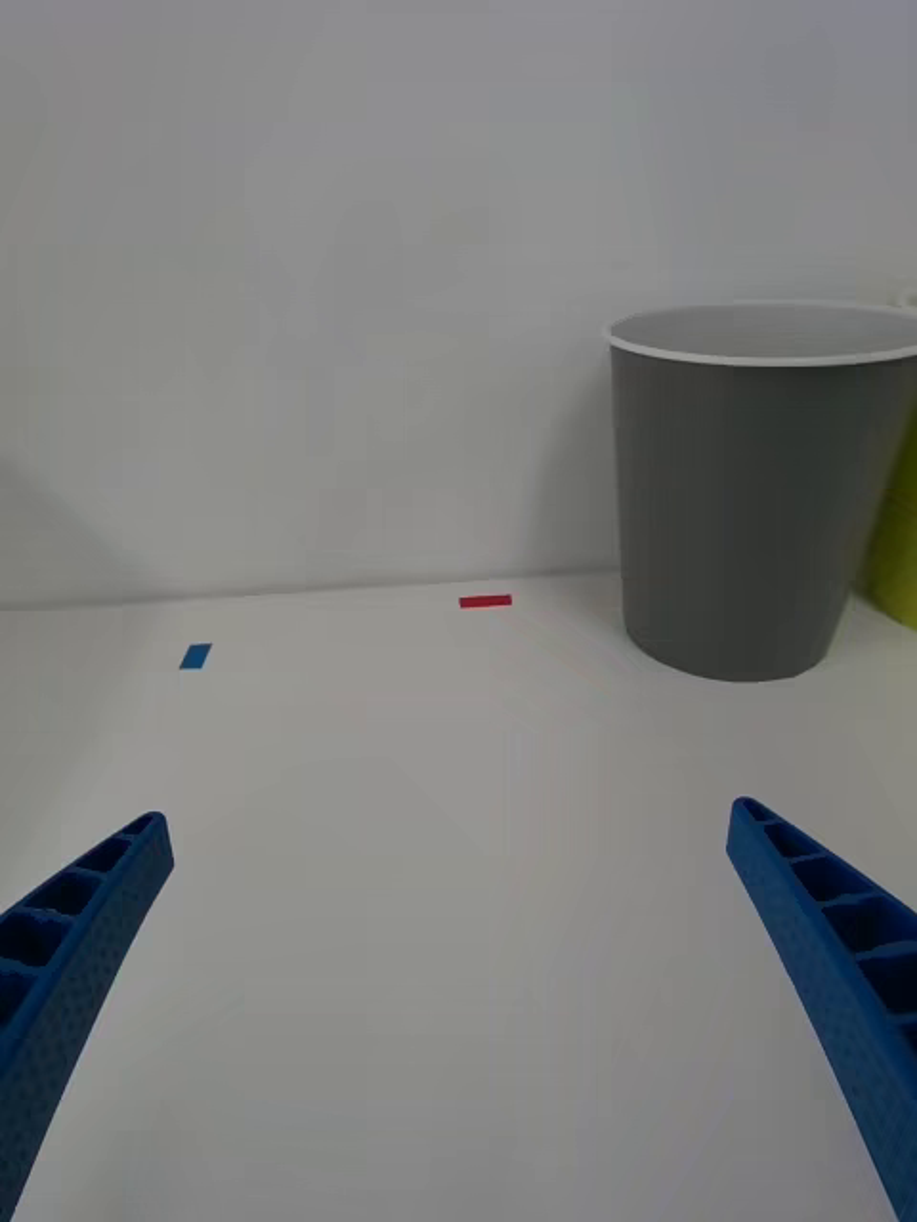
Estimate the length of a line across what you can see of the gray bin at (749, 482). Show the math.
Physical size ≈ 27.9 cm
Opposite edges: (762, 304), (762, 678)
Apparent size = 678 − 304 = 374 px
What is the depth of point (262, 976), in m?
0.34
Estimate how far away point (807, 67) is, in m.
0.50
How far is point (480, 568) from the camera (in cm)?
68.2
